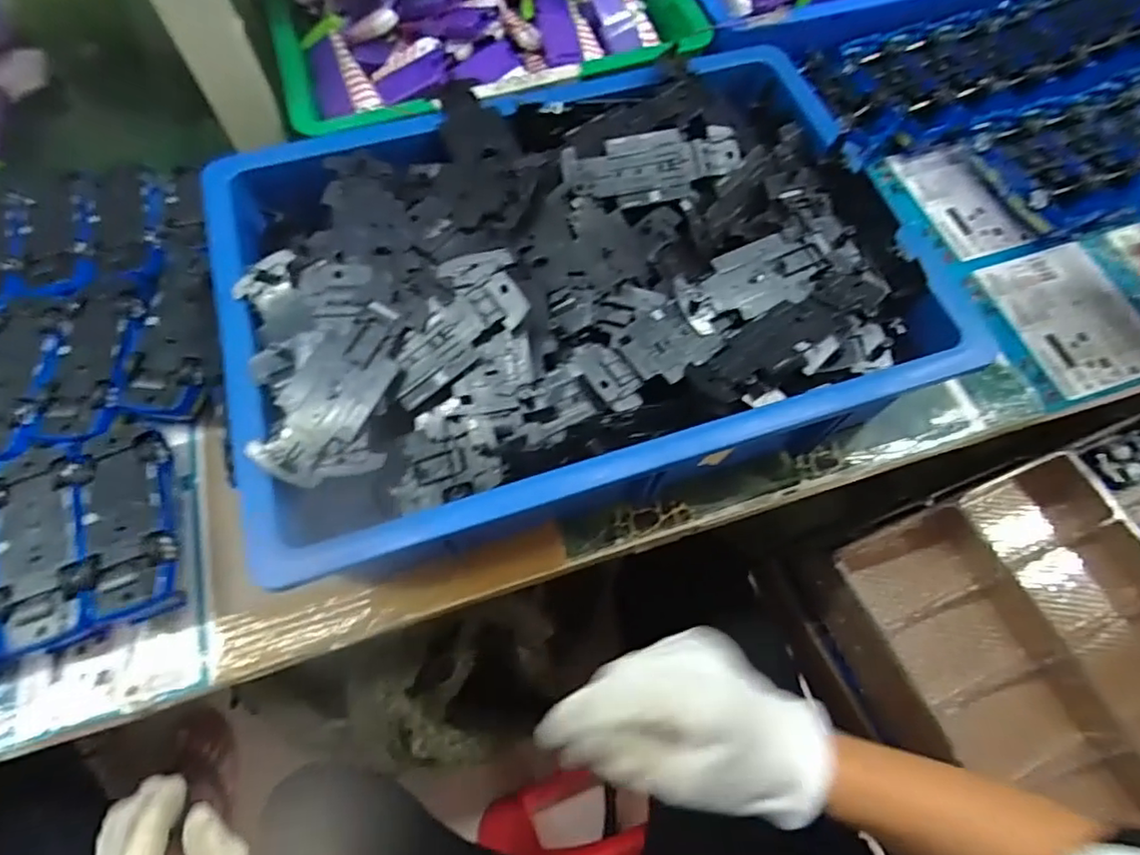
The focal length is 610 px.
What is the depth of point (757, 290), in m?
0.397
